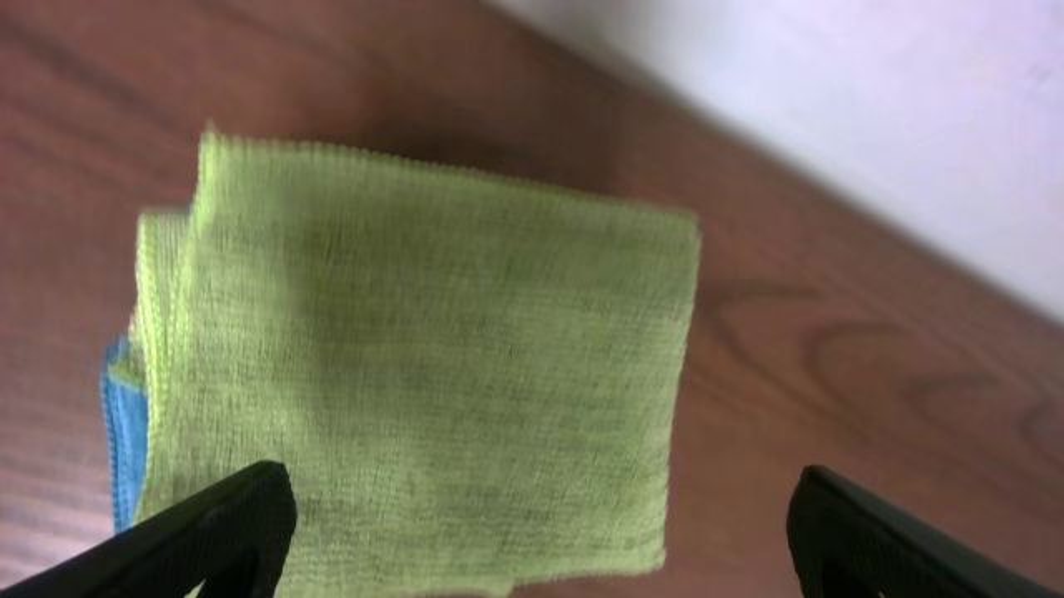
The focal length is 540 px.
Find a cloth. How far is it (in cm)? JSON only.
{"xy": [416, 318], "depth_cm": 15.1}
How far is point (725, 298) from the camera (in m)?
0.340
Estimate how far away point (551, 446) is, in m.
0.160
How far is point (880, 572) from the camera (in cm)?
7.1
